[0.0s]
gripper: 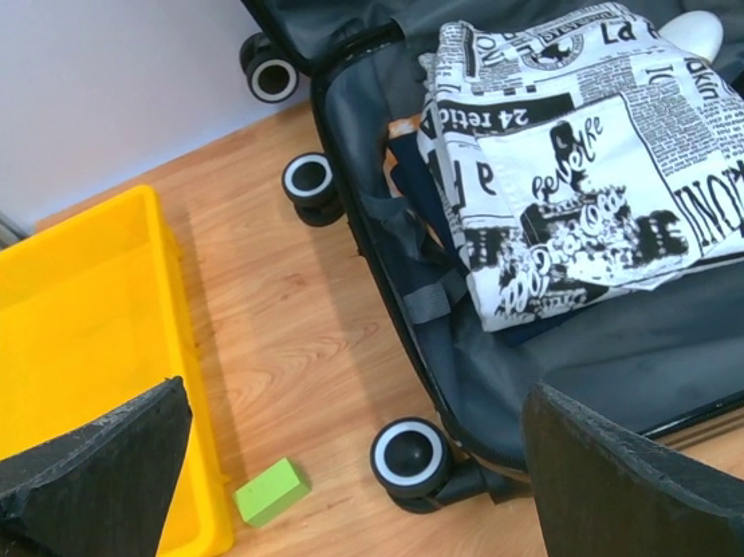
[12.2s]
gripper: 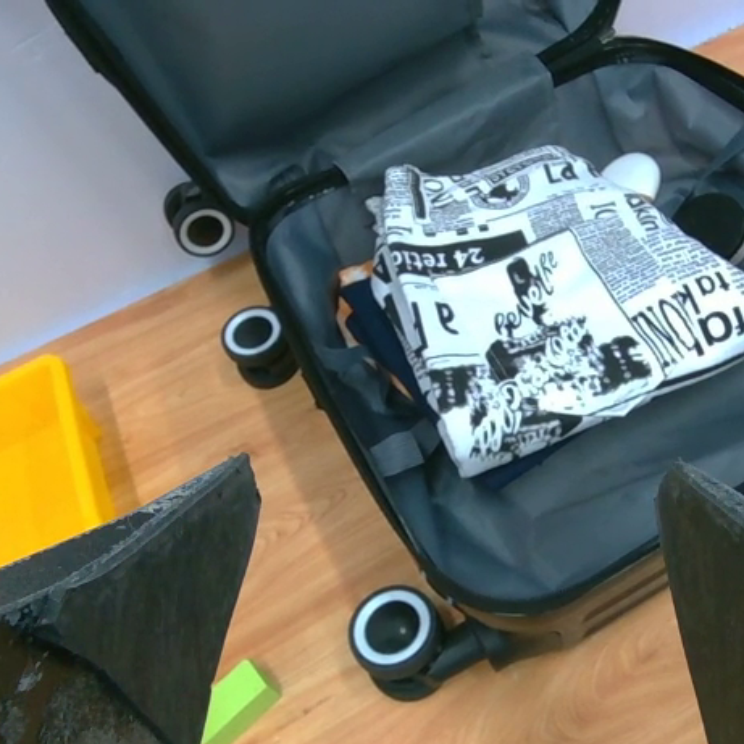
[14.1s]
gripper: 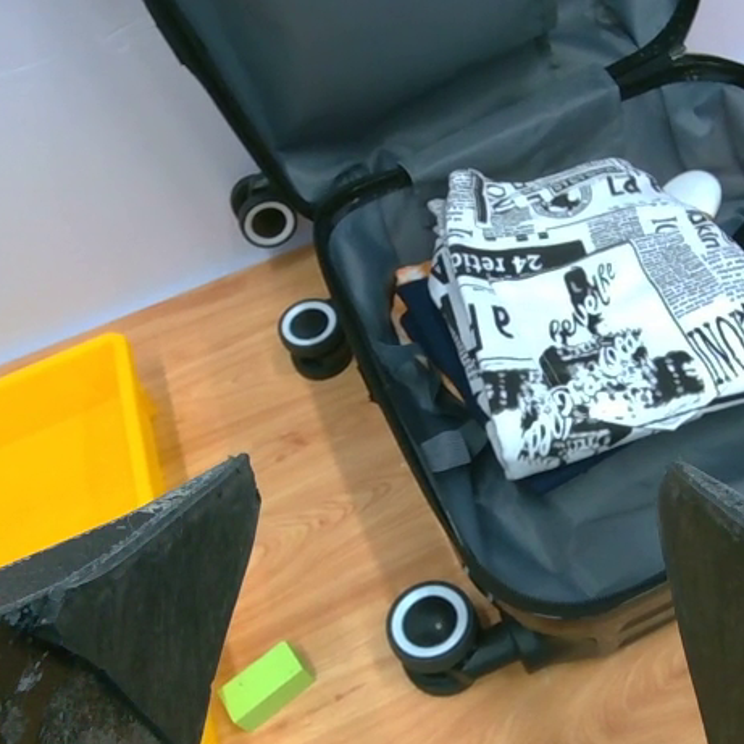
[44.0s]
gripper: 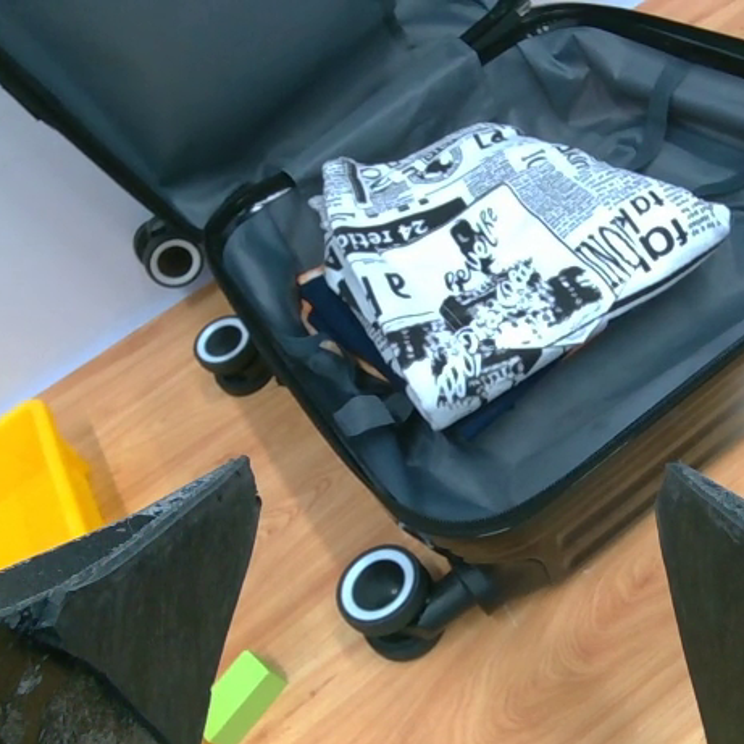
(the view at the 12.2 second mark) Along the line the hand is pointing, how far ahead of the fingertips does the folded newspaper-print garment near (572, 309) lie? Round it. 25 cm
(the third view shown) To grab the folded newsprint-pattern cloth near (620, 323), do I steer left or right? Right
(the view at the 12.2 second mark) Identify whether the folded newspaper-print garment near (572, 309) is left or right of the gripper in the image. Right
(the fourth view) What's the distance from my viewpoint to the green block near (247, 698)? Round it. 41 cm
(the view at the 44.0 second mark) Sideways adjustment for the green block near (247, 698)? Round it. Left: 13 cm
